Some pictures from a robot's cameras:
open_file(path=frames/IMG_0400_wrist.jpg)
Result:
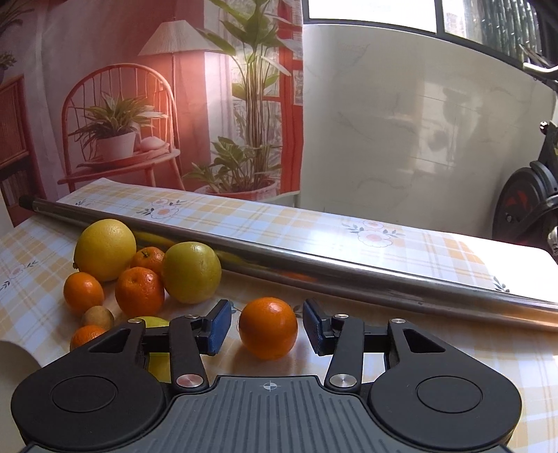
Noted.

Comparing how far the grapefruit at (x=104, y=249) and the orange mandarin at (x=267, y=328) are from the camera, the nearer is the orange mandarin.
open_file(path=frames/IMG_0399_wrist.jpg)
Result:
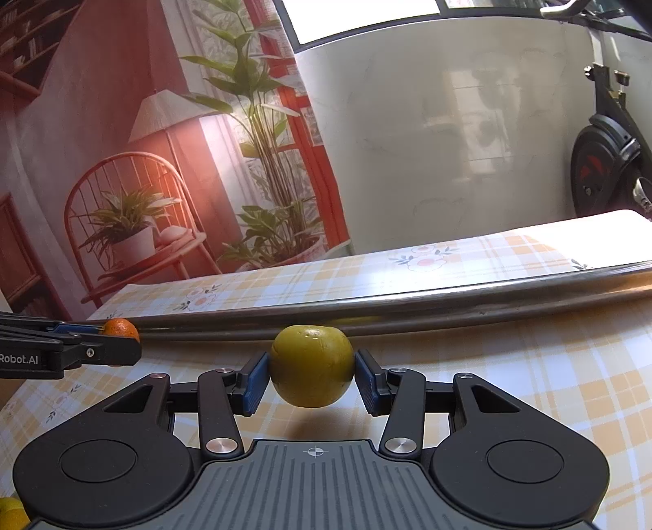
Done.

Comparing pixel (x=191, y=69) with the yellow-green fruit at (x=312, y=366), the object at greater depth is pixel (x=191, y=69).
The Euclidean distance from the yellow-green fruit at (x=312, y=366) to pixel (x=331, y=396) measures 2 cm.
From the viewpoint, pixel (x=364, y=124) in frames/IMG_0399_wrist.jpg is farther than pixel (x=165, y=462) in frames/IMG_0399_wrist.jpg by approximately 103 cm.
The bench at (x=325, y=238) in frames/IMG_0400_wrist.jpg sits 27 cm from the camera.
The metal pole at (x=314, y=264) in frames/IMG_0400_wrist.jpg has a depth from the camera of 19 cm.
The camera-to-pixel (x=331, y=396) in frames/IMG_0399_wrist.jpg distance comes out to 13 cm.
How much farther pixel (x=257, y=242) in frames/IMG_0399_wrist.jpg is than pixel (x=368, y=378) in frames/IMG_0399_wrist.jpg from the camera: 89 cm.
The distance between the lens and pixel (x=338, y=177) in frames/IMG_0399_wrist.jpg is 121 cm.
